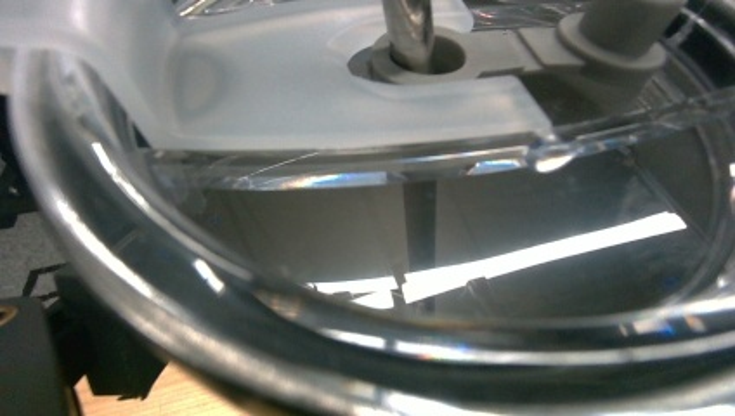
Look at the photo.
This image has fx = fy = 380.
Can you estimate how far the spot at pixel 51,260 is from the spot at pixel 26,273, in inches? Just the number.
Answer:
2.4
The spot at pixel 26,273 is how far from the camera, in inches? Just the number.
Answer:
39.8
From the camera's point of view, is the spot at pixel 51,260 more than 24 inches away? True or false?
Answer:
True.
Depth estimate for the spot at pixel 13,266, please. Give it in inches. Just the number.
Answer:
40.2
